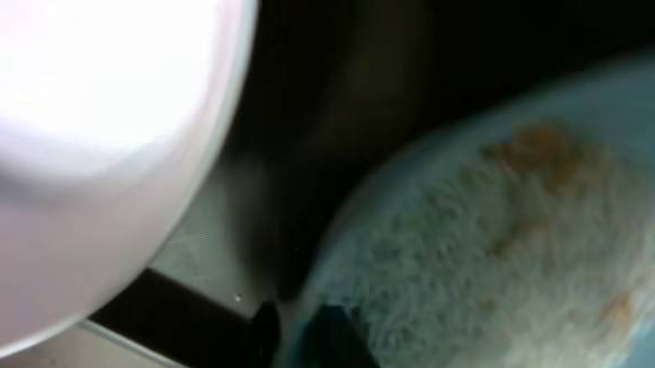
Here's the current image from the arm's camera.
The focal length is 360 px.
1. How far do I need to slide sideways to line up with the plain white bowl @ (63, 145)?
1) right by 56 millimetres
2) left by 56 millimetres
2) left by 56 millimetres
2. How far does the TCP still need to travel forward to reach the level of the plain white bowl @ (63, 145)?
13 millimetres
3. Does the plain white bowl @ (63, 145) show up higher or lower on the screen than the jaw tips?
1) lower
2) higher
2) higher
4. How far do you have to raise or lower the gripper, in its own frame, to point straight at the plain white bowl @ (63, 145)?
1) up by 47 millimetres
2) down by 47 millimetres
1) up by 47 millimetres
